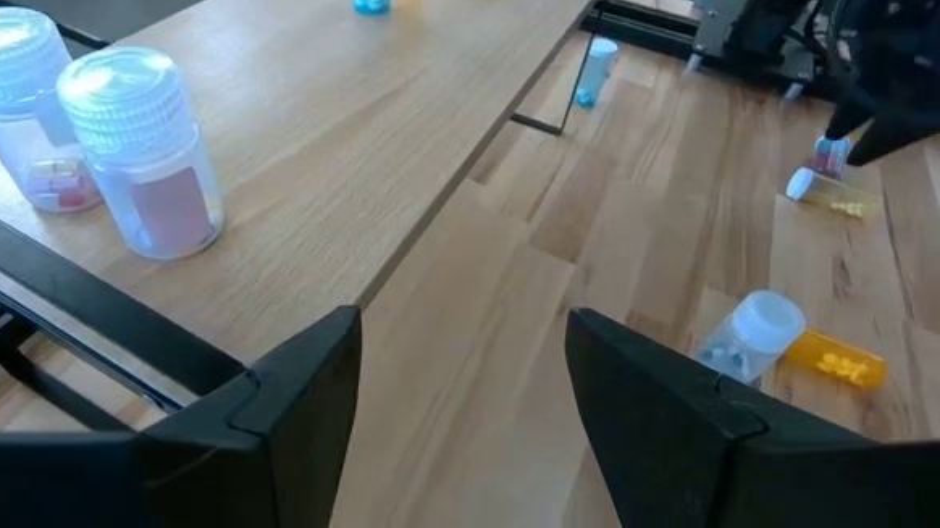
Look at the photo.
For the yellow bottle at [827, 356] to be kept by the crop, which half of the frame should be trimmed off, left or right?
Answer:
Left
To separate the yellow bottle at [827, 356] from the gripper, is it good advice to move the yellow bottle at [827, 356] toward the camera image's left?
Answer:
No
